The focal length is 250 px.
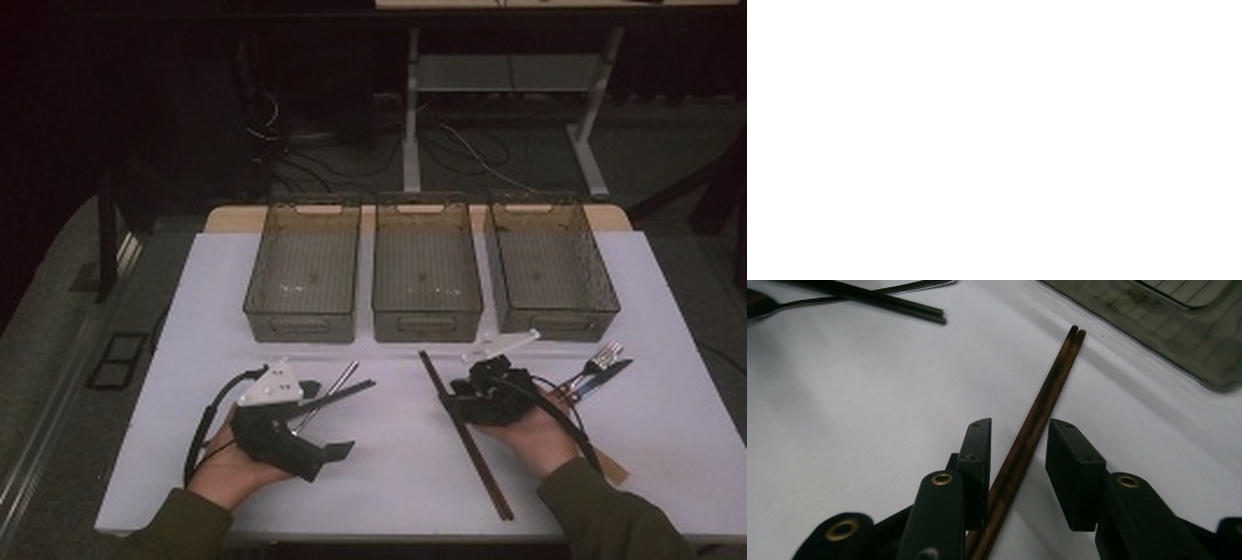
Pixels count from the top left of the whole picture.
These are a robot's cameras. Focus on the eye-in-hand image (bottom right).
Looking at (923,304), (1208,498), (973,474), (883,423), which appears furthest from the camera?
(923,304)

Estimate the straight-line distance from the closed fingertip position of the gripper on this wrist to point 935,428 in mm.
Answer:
47

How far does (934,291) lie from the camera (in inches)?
7.11

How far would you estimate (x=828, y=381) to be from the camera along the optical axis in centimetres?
15.7

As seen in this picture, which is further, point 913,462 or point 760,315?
point 760,315

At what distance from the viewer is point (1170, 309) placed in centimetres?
11.8

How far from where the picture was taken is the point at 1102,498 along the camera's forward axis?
65 millimetres

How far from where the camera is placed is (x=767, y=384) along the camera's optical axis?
0.16 meters

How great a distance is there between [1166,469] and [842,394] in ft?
0.59

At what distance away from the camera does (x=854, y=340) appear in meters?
0.17

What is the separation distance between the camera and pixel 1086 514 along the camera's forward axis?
68 mm

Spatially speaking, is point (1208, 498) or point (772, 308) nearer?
point (1208, 498)

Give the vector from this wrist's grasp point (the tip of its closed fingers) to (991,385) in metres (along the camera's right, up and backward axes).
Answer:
(-0.010, 0.026, -0.031)

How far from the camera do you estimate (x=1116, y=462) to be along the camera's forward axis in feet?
0.39

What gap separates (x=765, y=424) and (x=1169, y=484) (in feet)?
0.71

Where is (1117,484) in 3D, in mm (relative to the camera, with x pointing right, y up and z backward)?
(31, -17, -64)

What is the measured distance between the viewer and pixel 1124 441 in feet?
0.40

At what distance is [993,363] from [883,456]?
0.08m

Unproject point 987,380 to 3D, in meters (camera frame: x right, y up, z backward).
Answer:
(-0.004, 0.022, -0.145)

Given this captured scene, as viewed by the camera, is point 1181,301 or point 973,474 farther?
point 1181,301

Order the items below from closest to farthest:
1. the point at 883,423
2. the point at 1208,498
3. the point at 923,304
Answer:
the point at 1208,498
the point at 883,423
the point at 923,304

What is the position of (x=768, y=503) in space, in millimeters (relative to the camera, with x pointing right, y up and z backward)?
(-116, -43, -129)

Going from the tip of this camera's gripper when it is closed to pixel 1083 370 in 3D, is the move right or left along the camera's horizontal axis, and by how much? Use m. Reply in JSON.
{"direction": "right", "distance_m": 0.041}

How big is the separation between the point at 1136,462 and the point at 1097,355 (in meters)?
0.06

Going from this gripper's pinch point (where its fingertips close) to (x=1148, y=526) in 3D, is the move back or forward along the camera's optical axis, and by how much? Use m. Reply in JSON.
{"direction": "back", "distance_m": 0.061}

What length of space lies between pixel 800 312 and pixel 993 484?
196mm

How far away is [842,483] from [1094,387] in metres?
0.14
